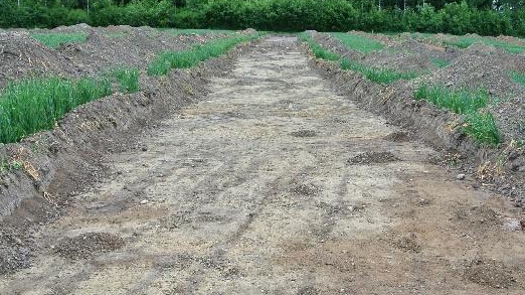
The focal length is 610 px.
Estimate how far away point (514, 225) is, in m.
6.930
